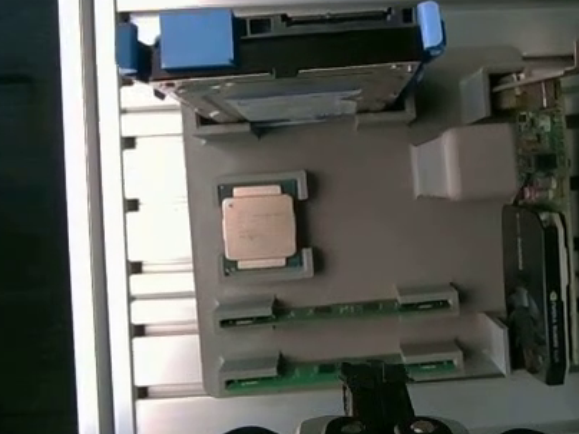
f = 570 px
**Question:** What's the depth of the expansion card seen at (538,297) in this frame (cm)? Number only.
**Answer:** 28.4

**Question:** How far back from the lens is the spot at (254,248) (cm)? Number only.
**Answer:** 34.5

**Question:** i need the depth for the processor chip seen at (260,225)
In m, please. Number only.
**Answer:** 0.344

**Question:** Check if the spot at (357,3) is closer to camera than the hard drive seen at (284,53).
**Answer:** Nope.

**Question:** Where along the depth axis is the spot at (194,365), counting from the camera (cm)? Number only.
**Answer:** 37.3

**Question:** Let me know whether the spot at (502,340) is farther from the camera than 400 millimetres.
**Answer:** Nope.

